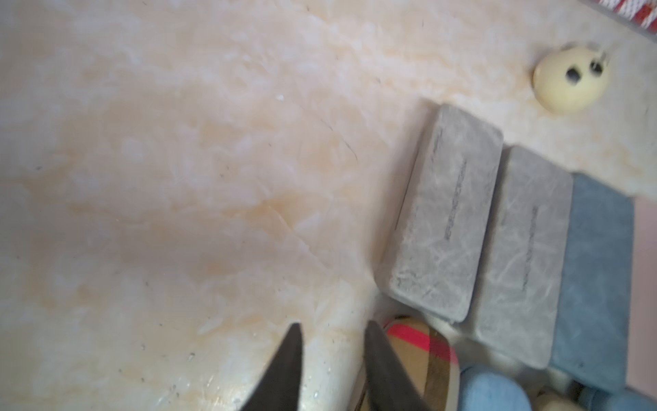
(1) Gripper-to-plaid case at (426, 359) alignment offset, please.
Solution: Adjust 6.0 centimetres to the right and 6.0 centimetres down.
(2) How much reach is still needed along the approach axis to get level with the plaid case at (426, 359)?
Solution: Something like 2.6 centimetres.
